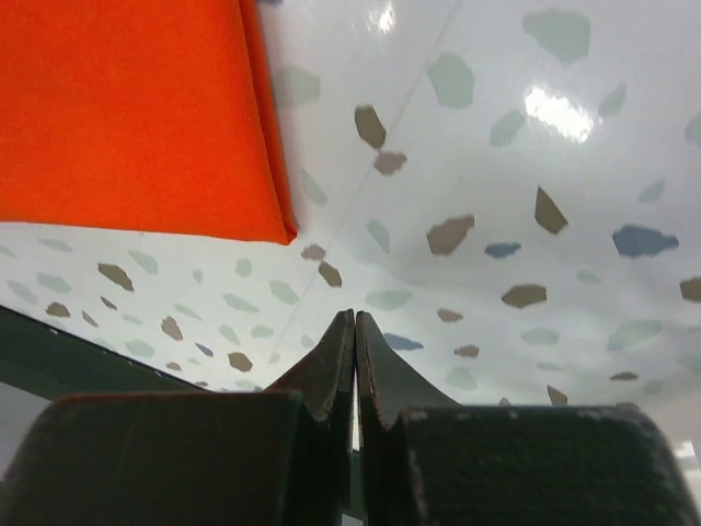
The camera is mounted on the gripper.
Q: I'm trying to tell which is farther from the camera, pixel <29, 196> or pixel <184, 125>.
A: pixel <29, 196>
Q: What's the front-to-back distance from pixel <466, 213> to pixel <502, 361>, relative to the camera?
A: about 1.9 inches
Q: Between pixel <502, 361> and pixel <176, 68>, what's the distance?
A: about 6.5 inches
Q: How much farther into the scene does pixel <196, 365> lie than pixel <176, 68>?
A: about 5.1 inches
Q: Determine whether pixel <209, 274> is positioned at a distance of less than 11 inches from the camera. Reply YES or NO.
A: YES
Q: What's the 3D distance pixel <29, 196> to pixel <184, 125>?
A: about 3.6 inches
